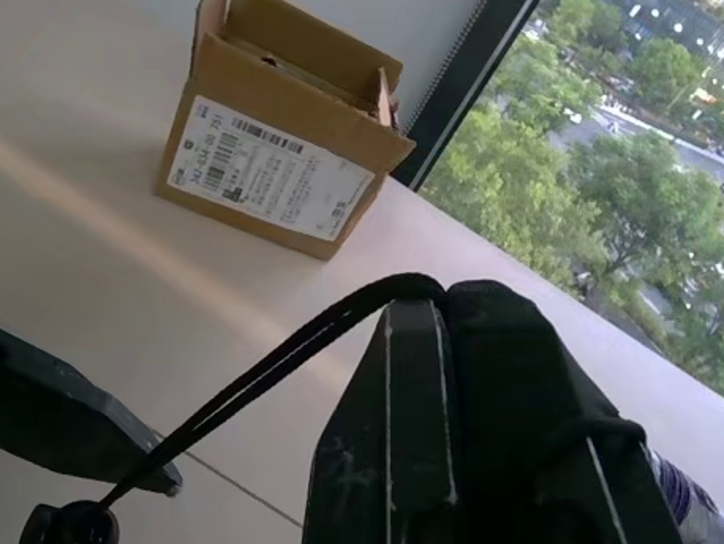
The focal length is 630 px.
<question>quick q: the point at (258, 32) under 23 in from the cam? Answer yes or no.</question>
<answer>yes</answer>
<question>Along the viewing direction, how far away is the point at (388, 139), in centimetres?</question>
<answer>approx. 39.5 cm</answer>
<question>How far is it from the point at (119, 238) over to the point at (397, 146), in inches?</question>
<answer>approx. 7.1 in</answer>
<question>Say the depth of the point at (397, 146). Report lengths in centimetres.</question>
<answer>approx. 40.0 cm</answer>
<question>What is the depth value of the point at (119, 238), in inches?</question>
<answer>approx. 14.9 in</answer>
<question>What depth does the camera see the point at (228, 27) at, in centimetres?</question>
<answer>approx. 41.9 cm</answer>
